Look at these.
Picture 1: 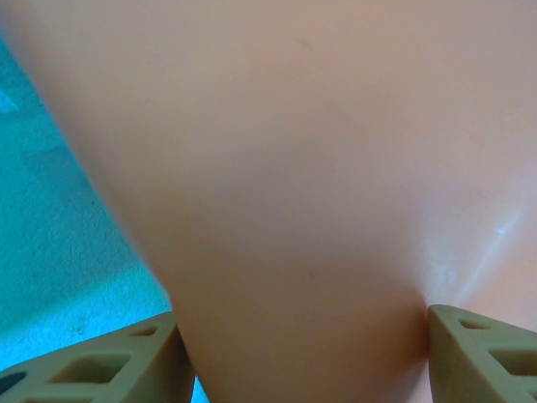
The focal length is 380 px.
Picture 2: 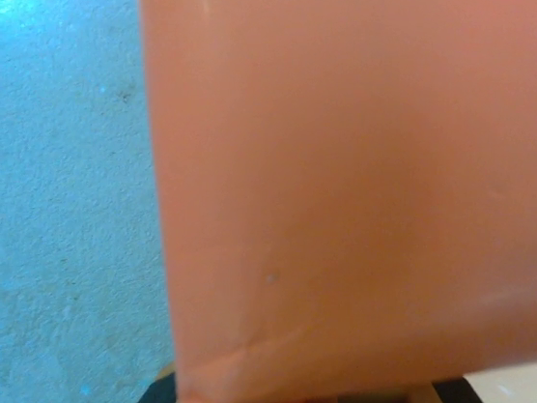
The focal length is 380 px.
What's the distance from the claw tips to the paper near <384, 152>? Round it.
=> 5 cm
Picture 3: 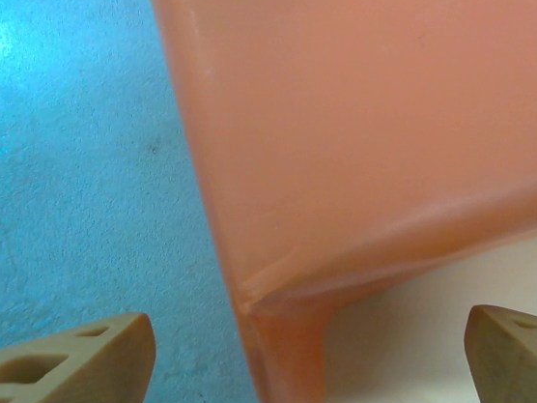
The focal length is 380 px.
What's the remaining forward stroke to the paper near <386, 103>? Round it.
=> 7 cm
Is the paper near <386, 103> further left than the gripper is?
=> no
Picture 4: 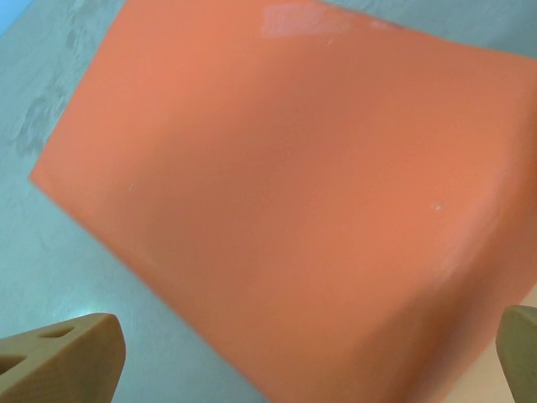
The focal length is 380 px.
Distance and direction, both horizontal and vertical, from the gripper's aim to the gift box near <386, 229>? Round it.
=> right by 3 cm; up by 0 cm
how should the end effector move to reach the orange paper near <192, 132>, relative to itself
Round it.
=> left by 5 cm; up by 2 cm; forward by 9 cm
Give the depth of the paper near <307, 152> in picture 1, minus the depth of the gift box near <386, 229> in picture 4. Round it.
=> -4 cm
